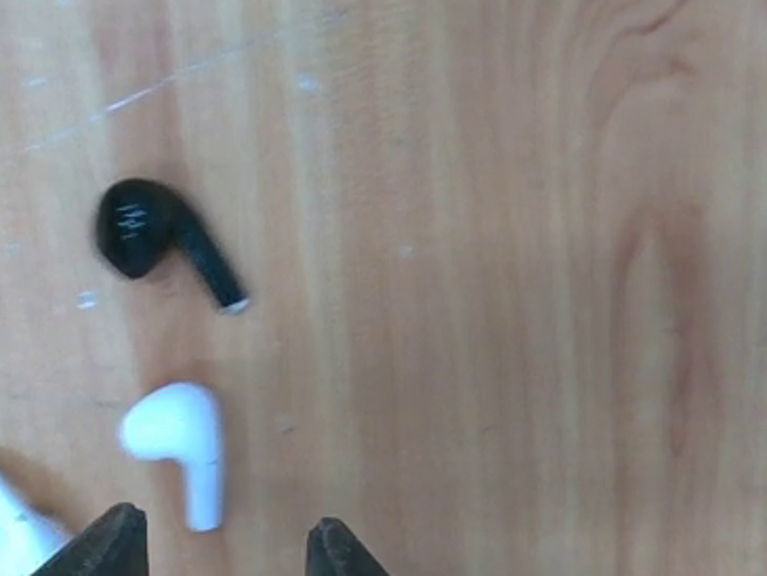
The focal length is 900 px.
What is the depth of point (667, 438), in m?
0.181
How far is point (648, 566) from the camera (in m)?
0.189
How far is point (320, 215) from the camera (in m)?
0.168
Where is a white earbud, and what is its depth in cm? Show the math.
Position in the image: (173, 417)
Endpoints: (142, 460), (222, 455)
Size in the image = √((222 - 142)² + (460 - 455)²) = 80 px
Real size ≈ 1.6 cm
Distance = focal length · real size / size in the image = 900 · 1.6 / 80 = 18.0 cm
